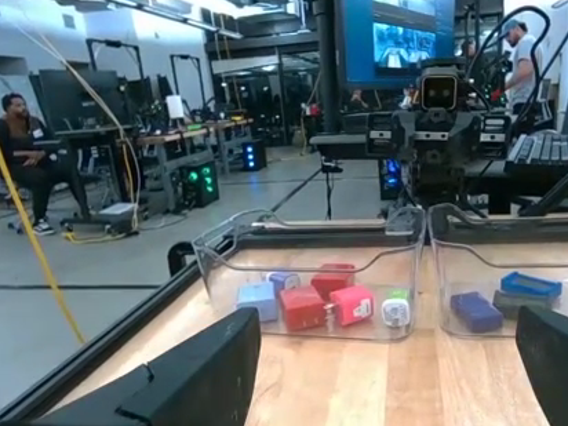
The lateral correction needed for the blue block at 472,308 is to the right.
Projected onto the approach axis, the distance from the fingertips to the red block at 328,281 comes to 13.6 in.
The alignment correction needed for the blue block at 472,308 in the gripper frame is 4.6 in to the right and 6.3 in down.
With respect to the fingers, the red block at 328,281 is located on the left.
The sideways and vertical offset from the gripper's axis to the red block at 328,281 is 1.2 in to the left and 5.9 in down.
